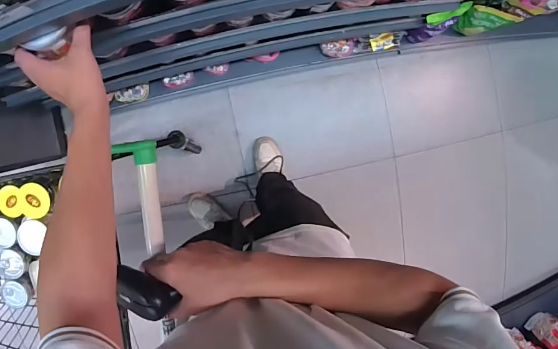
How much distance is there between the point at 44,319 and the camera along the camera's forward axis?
0.293 meters

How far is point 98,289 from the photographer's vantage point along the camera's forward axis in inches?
13.30

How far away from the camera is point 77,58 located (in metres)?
0.394

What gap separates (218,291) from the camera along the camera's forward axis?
42.1 cm

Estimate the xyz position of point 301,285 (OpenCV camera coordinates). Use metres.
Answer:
(0.029, 0.120, 0.410)

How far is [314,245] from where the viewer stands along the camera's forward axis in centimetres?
64.1

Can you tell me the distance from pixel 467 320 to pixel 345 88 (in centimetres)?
122.2

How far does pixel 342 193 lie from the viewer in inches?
59.54

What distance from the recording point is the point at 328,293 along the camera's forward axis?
40.2cm

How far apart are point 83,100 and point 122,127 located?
3.290 feet

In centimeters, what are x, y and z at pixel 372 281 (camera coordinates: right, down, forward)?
(10.5, 11.2, 39.5)

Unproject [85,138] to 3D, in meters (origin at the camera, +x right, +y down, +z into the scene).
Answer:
(-0.218, -0.042, 0.393)

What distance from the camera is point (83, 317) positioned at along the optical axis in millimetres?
310

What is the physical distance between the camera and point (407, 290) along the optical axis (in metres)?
0.375
